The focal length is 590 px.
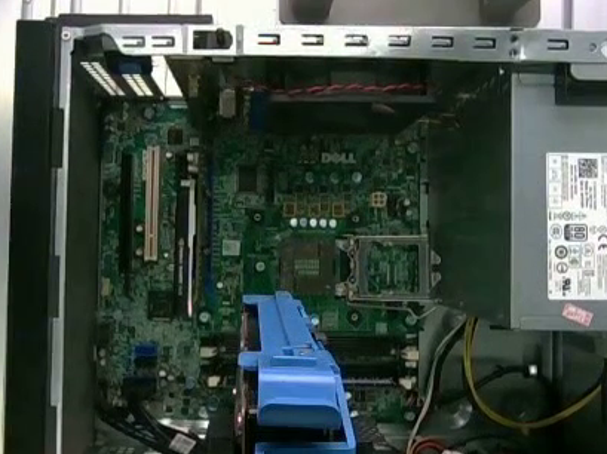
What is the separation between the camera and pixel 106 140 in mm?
438

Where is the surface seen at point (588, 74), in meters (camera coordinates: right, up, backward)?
(0.145, 0.078, -0.313)

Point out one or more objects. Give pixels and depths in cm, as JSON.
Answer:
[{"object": "motherboard", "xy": [282, 224], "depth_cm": 45.0}, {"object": "disk", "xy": [297, 404], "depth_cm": 12.6}]

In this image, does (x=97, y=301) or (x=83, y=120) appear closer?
(x=83, y=120)

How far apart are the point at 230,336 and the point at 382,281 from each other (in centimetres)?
12.1

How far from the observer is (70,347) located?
0.32 metres

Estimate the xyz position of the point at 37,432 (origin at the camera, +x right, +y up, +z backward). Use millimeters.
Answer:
(-131, -102, -281)

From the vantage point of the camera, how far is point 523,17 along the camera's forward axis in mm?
483

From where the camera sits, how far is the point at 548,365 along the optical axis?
475 millimetres

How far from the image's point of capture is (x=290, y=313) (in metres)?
0.21

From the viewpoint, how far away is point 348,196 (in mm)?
454

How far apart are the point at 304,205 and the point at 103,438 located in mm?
237

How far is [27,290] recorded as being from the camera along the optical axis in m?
0.28

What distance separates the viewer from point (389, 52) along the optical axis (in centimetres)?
30.0

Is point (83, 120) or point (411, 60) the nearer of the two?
point (411, 60)

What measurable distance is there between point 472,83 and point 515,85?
0.04m

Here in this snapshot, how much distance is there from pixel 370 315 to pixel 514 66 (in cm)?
21.3

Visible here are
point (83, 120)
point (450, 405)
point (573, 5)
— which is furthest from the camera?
point (573, 5)
